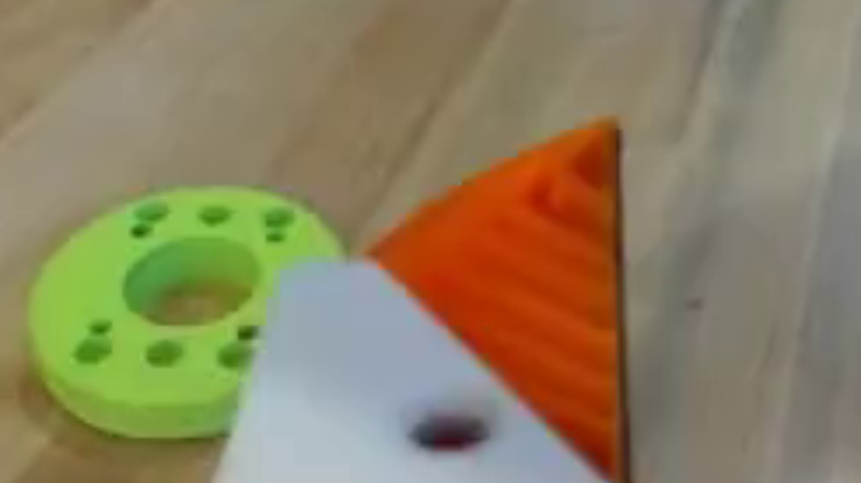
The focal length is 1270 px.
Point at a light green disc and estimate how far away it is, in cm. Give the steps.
Position in the image: (152, 292)
Opposite edges: (86, 422), (237, 190)
Apparent size = √((237 - 86)² + (422 - 190)²) = 277 px
Real size ≈ 8.5 cm
Depth = focal length · real size / apparent size = 1270 · 8.5 / 277 = 39.0 cm
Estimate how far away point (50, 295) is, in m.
0.361
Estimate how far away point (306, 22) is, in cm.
52.1
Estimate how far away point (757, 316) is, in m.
0.404
